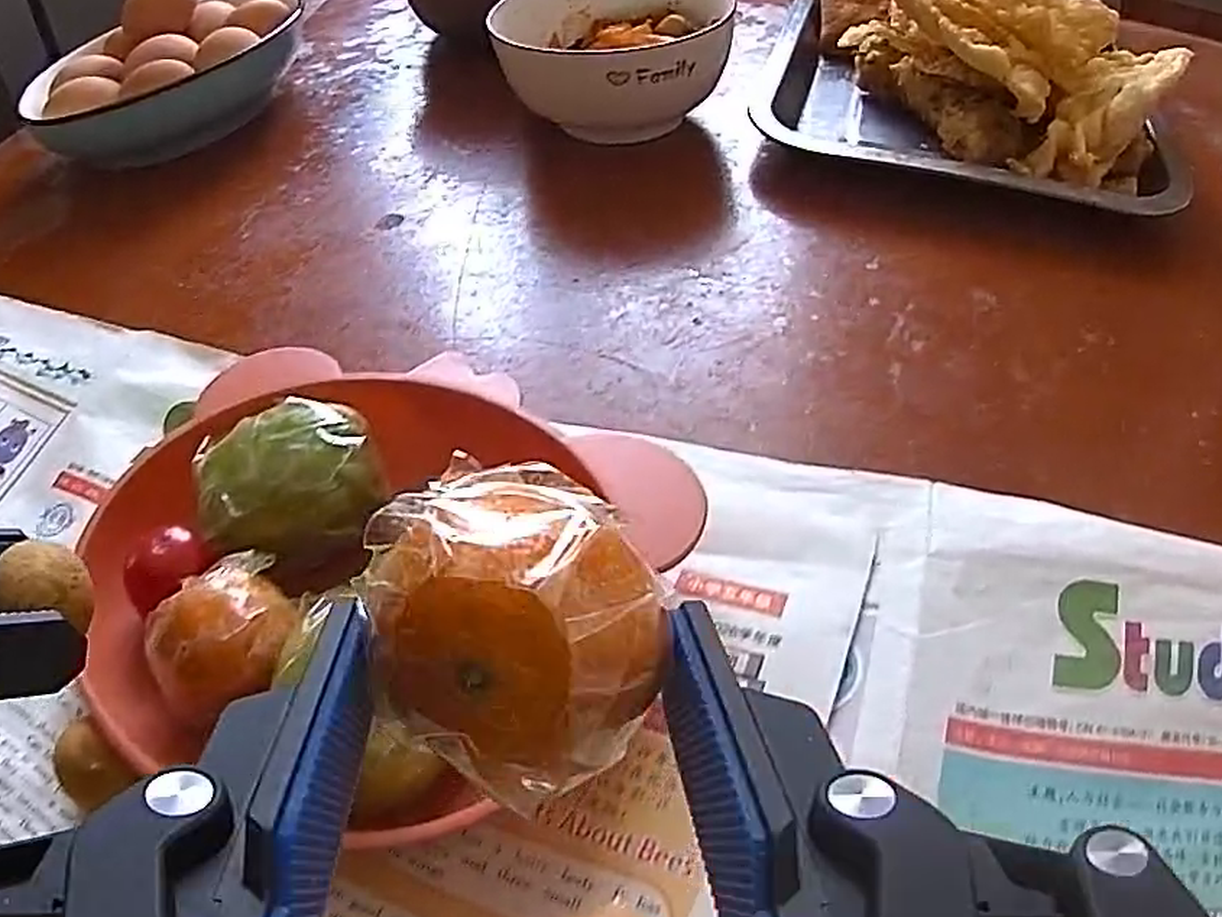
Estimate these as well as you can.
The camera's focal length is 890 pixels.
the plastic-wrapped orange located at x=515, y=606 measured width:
3.6 cm
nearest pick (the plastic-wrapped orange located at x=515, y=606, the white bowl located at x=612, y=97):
The plastic-wrapped orange
